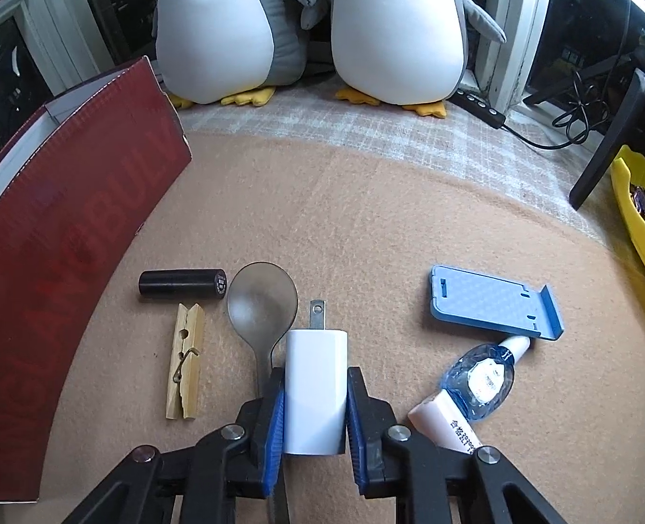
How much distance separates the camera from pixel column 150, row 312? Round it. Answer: 6 inches
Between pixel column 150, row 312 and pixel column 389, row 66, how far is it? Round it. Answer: 10 inches
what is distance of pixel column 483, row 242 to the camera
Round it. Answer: 7 inches
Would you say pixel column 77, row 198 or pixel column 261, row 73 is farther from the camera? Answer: pixel column 261, row 73
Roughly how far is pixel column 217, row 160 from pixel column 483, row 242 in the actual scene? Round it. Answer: 8 inches
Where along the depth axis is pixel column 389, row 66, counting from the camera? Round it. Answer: 8 inches
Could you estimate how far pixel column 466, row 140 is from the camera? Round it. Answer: 9 inches
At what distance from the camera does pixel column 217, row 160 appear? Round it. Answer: 9 inches
